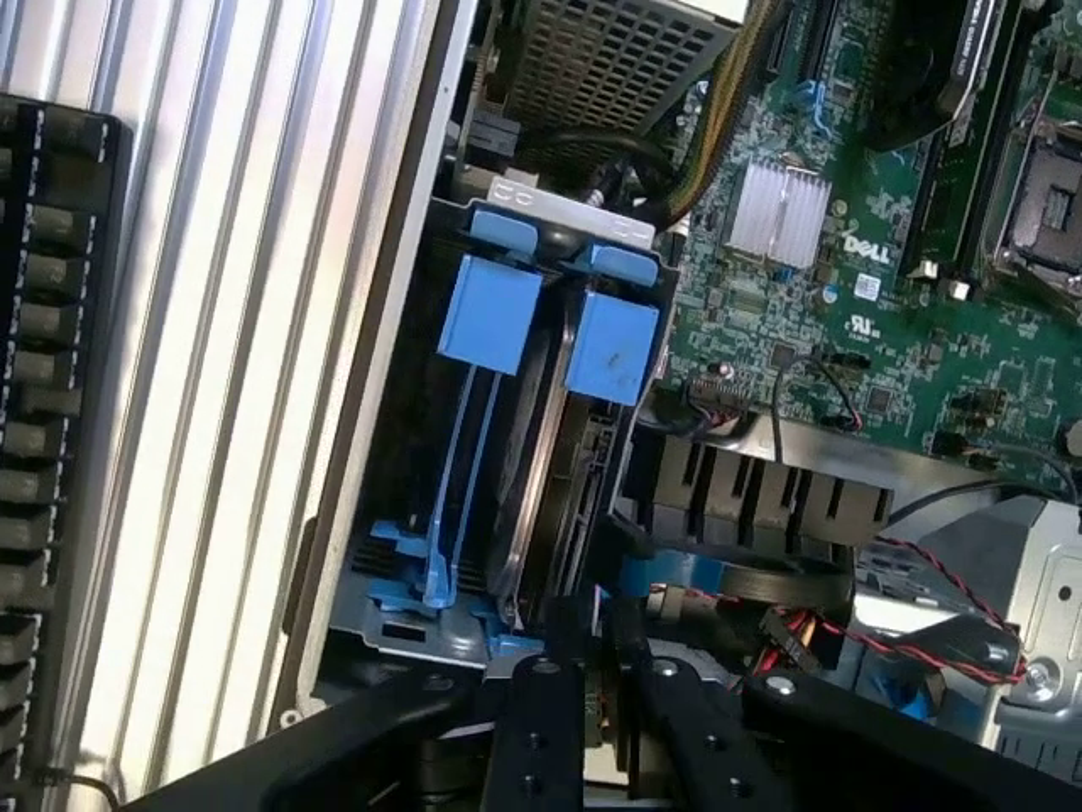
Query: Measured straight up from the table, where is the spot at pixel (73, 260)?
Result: 1.2 inches
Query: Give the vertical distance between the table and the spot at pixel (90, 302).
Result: 0.8 inches
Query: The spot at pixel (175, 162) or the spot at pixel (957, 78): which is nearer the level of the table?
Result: the spot at pixel (175, 162)
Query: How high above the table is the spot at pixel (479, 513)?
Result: 4.7 inches
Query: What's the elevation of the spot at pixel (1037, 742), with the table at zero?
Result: 4.5 inches
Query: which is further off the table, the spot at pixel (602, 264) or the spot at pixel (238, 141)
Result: the spot at pixel (602, 264)
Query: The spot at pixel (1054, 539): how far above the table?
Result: 4.5 inches
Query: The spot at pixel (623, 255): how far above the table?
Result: 6.7 inches
